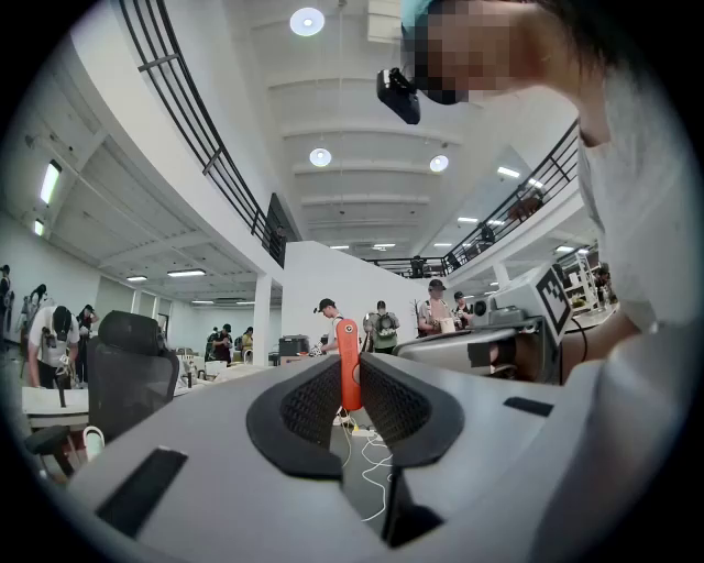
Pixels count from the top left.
When you look at this picture and think about how far things are from the camera, which would you say is nearer, the spot at [350, 365] or the surface at [270, 154]? Format: JSON
Answer: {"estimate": "spot at [350, 365]"}
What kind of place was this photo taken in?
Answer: A large indoor workspace
So how far away from us is the surface at [475, 175] in this picture, in meters? Format: JSON
Answer: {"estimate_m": 4.0}
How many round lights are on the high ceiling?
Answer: There are three round lights on the high ceiling.
Can you tell how far the surface at [262, 264] is from the camera, in meters? Format: JSON
Answer: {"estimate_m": 3.0}
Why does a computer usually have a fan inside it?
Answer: The fan moves air through the computer to keep its parts from overheating.
Estimate the camera's range to the surface at [354, 368]. (in meters) Format: JSON
Answer: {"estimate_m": 0.1}
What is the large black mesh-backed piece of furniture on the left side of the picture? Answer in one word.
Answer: Chair
